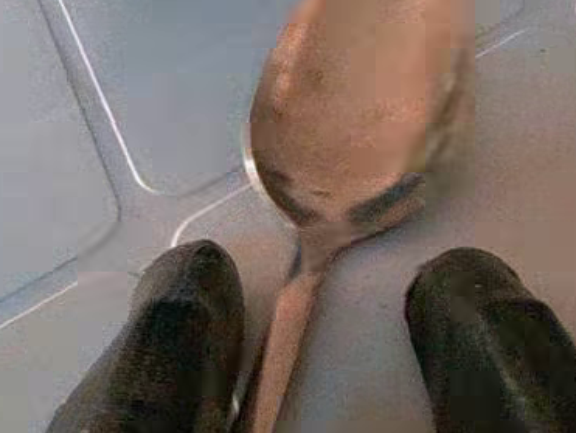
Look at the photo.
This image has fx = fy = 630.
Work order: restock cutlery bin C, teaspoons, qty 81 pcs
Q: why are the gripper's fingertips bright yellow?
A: They aren't yellow, the fingertips are a dark, nearly black colour.
Q: Checking: how far is the spoon at (362, 78) from the spot at pixel (441, 73)? (in inches)
A: A string stretched from the spoon at (362, 78) to the spot at pixel (441, 73) would measure 0.7 inches.
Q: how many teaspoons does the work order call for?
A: 81 pcs
Q: Which is further into the scene, the spot at pixel (441, 73) or the spot at pixel (370, 297)?
A: Out of the spot at pixel (441, 73) and the spot at pixel (370, 297), the one further from the camera is the spot at pixel (441, 73).
Q: is the camera less than 2 inches away from the spot at pixel (548, 270)
Reply YES or NO.
A: NO
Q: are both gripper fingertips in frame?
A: Yes, both fingertips are visible at the bottom of the photo.
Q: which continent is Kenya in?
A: Kenya is in Africa.
Q: Of the spot at pixel (47, 70) and the spot at pixel (201, 363), which has the smaller depth?
A: Comparing the spot at pixel (47, 70) with the spot at pixel (201, 363), the nearer to the camera is the spot at pixel (201, 363).
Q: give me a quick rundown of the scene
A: A shiny spoon with a brownish tint lies on a grey surface, its handle running down between two dark gripper fingers. The surface has pale lines with rounded corners, mostly on the left. The image is a bit grainy and blurry.
